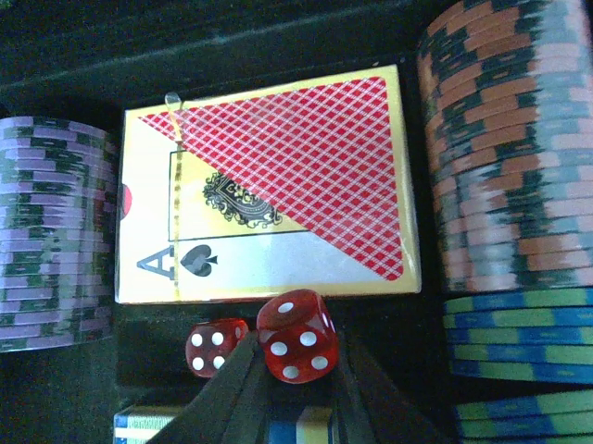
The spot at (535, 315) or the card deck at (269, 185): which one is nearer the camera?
The spot at (535, 315)
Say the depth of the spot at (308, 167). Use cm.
10.3 centimeters
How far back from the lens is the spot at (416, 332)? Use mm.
99 millimeters
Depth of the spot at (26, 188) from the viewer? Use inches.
4.2 inches
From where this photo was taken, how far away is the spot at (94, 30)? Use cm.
11.1 centimeters
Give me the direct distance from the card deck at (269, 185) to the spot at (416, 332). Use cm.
5.8 centimeters
